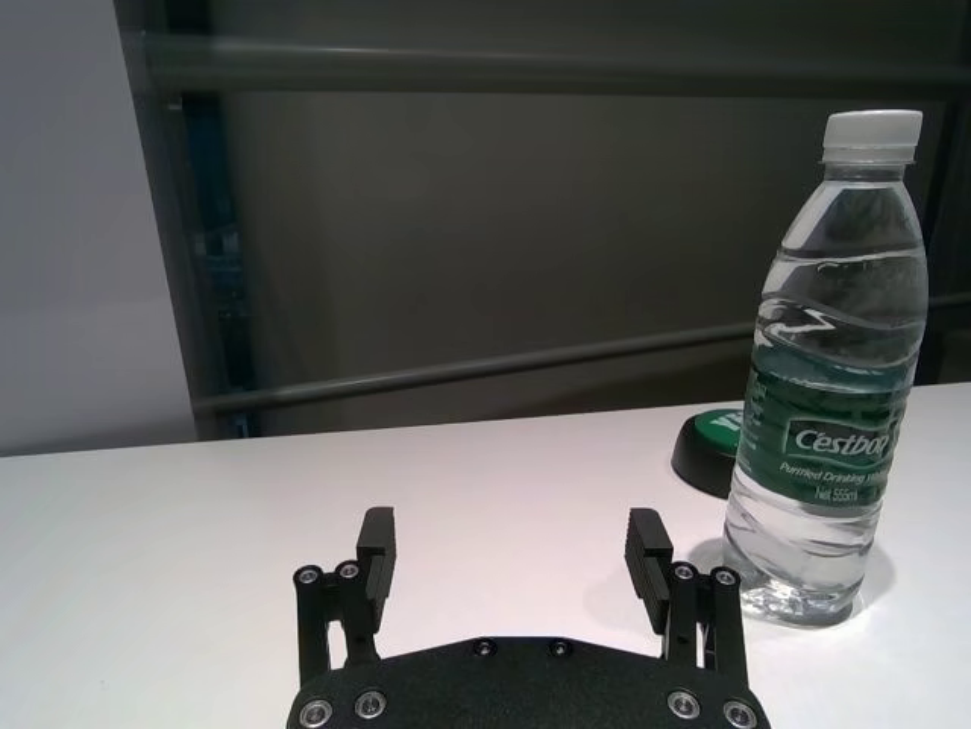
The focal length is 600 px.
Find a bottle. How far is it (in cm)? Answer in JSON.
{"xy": [844, 295], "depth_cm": 22.8}
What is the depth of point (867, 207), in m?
0.220
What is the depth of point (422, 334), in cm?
94.1
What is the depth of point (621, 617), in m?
0.291
